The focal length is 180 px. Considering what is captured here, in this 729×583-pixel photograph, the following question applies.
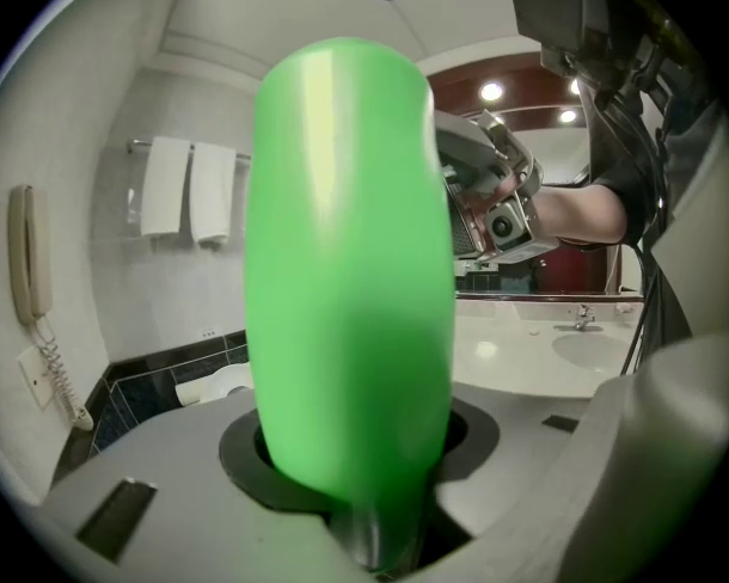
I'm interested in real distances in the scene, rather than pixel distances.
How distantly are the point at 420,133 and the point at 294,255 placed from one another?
0.064 meters

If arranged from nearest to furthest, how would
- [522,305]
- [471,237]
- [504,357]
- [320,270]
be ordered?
1. [320,270]
2. [471,237]
3. [504,357]
4. [522,305]

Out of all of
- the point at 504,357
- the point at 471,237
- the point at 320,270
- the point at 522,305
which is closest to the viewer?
the point at 320,270

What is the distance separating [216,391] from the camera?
410 millimetres

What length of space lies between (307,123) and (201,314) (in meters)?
0.790

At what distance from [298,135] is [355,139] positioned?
0.018m

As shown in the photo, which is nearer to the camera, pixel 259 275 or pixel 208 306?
pixel 259 275

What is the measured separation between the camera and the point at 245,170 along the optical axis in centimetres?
61.5

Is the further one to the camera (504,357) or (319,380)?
(504,357)

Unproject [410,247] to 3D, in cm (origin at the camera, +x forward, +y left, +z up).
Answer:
(5.0, -1.3, 1.2)

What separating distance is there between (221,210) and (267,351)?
0.711m

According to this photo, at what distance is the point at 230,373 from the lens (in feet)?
1.501

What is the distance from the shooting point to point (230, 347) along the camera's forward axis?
0.625m

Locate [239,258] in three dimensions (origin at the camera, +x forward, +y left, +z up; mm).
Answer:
(650, 522, 133)

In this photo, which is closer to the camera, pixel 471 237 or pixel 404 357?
pixel 404 357

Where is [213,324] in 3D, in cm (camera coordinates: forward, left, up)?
(57.2, 58.8, -13.7)

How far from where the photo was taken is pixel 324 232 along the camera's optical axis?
0.143 feet

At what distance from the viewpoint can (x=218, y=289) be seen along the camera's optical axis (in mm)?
585

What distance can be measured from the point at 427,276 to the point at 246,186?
36.20 inches

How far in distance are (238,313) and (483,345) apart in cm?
101.0

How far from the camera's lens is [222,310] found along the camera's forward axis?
604mm

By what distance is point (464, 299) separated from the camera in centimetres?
95.1

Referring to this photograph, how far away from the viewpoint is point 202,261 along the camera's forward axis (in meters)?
0.529
